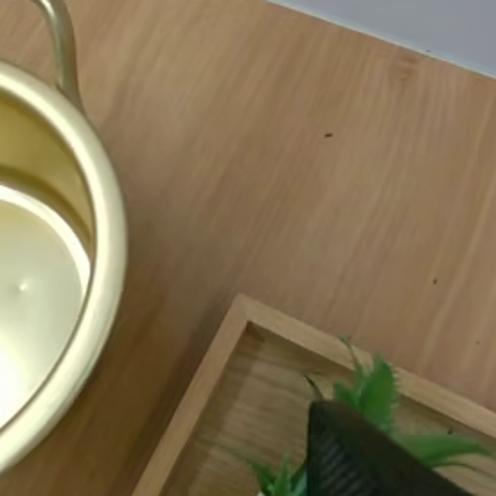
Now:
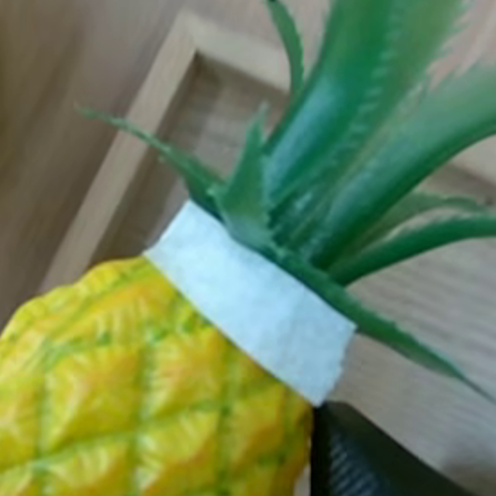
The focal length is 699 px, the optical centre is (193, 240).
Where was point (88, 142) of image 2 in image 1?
[167, 375]
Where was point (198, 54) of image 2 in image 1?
[249, 323]
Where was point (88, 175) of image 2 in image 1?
[167, 399]
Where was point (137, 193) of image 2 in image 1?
[204, 415]
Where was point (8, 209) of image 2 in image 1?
[107, 421]
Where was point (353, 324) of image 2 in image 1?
out of view
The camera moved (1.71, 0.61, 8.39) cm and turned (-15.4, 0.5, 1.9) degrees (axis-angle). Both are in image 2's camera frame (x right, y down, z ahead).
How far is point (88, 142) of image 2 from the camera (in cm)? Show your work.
Match in image 1: (167, 375)
Lens distortion: small
Without the rotation = (167, 375) rotated by (15.4, -0.5, -1.9) degrees = (163, 186)
Parallax in x = 163 − 88 = 75 px
Pixels from centre = 163 − 193 = -30 px
Depth = (focal length × move right − pixels from centre × move ahead) / parallax = (699 × 1.71 − (-30) × 8.39) / 75 = (1195.29 − (-251.7)) / 75 = 1446.99 / 75 = 19.3 cm
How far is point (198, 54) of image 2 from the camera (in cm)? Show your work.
Match in image 1: (249, 323)
Lens distortion: small
Without the rotation = (249, 323) rotated by (15.4, -0.5, -1.9) degrees = (243, 132)
Parallax in y = 132 − 54 = 78 px
Pixels from centre = 132 − 240 = -108 px
Depth = (focal length × move down − pixels from centre × move ahead) / parallax = (699 × 0.61 − (-108) × 8.39) / 78 = (426.39 − (-906.12)) / 78 = 1332.51 / 78 = 17.1 cm
